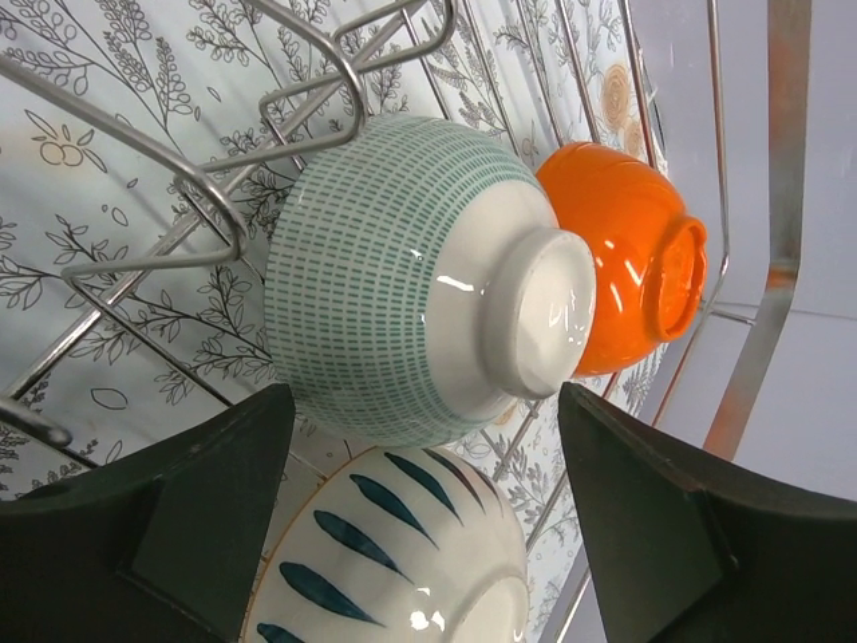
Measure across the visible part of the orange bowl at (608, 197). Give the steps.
Physical size: about 8.8 cm
Edges: (611, 149), (649, 351)
Size in pixels = sqrt((649 - 611)^2 + (351 - 149)^2) = 206 px
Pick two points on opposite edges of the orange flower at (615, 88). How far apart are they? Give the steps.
Physical size: about 3.9 cm
Edges: (615, 64), (615, 131)
Size in pixels = 131 - 64 = 67 px
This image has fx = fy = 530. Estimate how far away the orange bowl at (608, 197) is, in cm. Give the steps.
Distance = focal length * physical size / size in pixels = 530 * 8.8 / 206 = 22.6 cm
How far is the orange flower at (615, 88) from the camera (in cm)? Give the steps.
Distance = focal length * physical size / size in pixels = 530 * 3.9 / 67 = 30.9 cm
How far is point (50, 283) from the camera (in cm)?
13.1
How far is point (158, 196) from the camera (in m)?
0.146
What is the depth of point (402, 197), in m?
0.133
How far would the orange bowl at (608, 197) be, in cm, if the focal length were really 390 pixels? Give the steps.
Distance = focal length * physical size / size in pixels = 390 * 8.8 / 206 = 16.7 cm
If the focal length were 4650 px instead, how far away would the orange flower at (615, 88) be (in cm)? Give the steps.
Distance = focal length * physical size / size in pixels = 4650 * 3.9 / 67 = 270.7 cm
